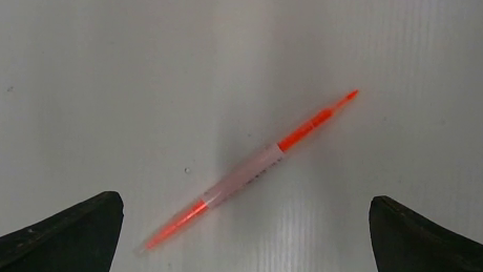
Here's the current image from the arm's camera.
Q: left or right to line up w/ the orange pen @ (273, 154)? Tell me briefly.
A: In the photo, the orange pen @ (273, 154) is found to the right of the gripper.
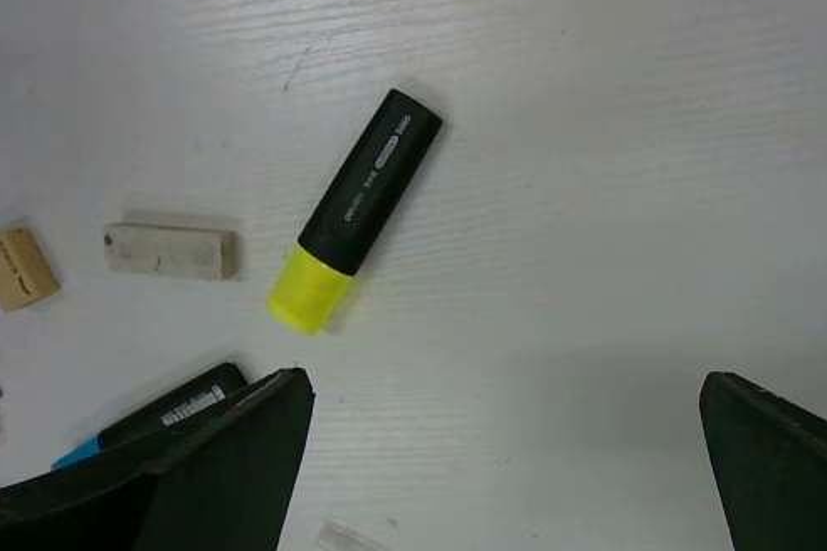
Q: left or right to line up w/ the beige eraser @ (173, 252)? Tell me briefly.
A: In the photo, the beige eraser @ (173, 252) is found to the left of the gripper.
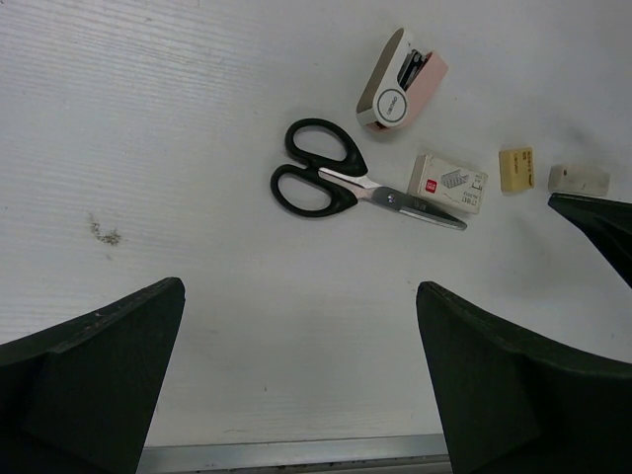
Q: left or right to line up w/ the black-handled scissors @ (343, 180)? Tell me briefly.
A: In the photo, the black-handled scissors @ (343, 180) is found to the right of the gripper.
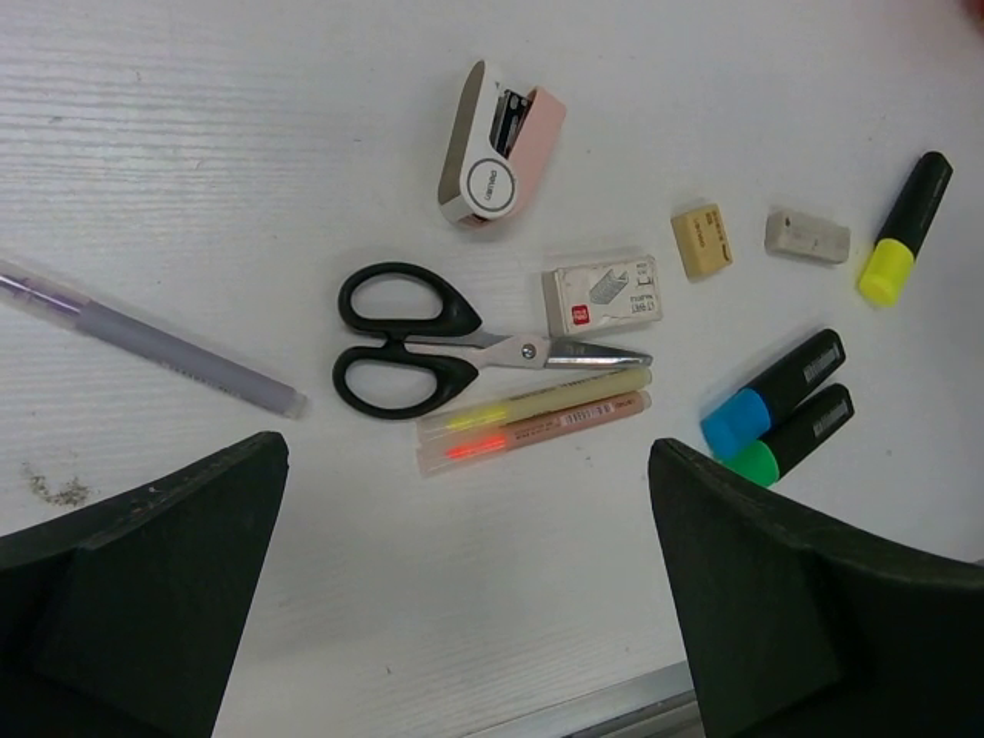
Q: left or right to line up w/ the grey-purple pen @ (63, 306)? Tell me briefly.
A: In the photo, the grey-purple pen @ (63, 306) is found to the left of the gripper.
